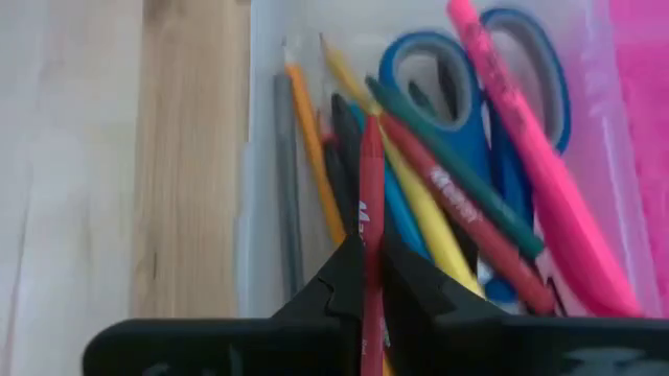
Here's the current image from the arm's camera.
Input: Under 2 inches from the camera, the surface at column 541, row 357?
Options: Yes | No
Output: Yes
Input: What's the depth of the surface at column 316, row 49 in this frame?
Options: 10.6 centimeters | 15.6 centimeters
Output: 15.6 centimeters
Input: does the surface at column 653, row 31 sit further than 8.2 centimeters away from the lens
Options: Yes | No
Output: Yes
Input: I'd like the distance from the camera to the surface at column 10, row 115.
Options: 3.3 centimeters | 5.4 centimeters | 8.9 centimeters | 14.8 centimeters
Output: 14.8 centimeters
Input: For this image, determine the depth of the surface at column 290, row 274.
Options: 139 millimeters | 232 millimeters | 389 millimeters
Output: 139 millimeters
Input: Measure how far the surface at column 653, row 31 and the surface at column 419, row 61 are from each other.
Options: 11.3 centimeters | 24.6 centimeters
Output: 11.3 centimeters
